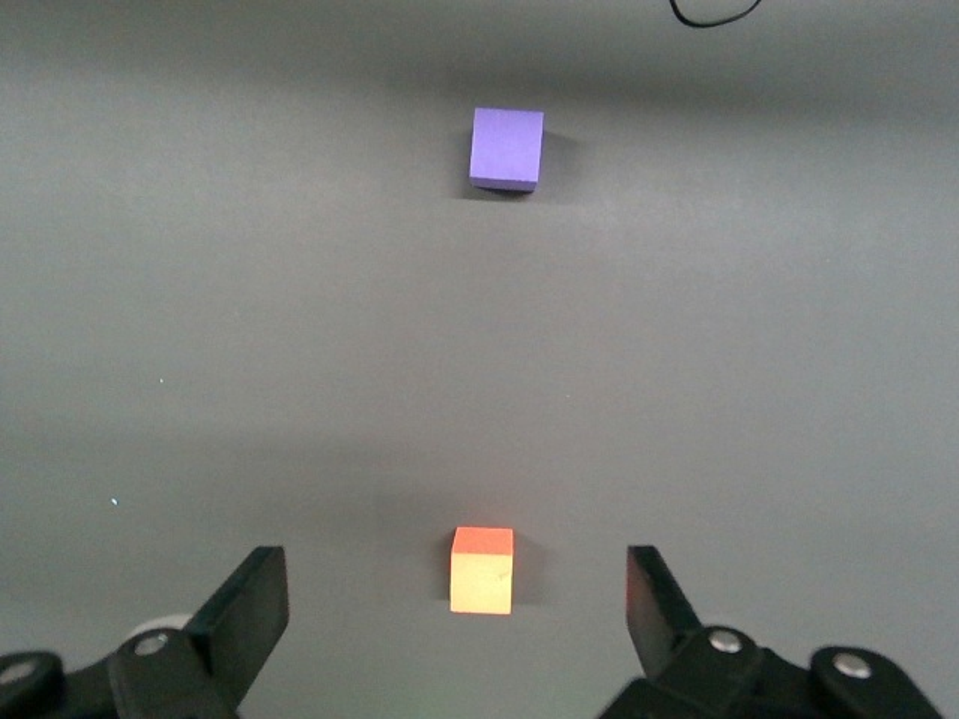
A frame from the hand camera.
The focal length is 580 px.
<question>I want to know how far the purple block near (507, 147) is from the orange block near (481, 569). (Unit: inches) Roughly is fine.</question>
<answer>16 inches.</answer>
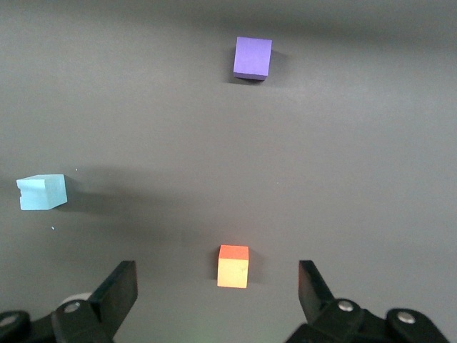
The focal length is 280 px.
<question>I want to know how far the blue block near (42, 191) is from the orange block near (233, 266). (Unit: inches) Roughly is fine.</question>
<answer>16 inches.</answer>
